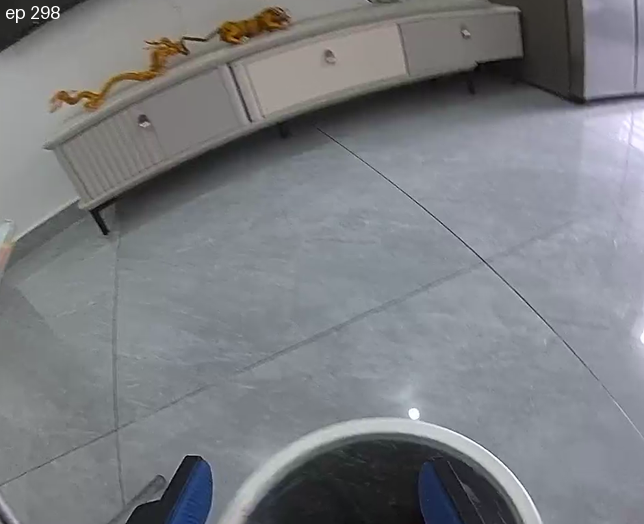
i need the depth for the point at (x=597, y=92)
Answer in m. About 1.36 m.
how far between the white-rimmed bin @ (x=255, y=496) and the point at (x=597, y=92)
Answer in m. About 1.84 m.
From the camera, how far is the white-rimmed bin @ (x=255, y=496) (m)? About 0.30 m.
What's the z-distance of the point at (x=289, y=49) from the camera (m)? About 1.28 m.
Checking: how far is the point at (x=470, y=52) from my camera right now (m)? About 1.47 m.
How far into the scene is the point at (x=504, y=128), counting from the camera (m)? About 1.30 m.
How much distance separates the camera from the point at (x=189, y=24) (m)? About 1.33 m.
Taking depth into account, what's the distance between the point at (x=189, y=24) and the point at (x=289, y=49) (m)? About 0.42 m.
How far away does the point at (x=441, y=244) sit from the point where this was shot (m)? About 0.89 m.
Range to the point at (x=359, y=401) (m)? About 0.64 m.
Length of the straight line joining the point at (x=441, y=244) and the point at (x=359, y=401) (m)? About 0.41 m.
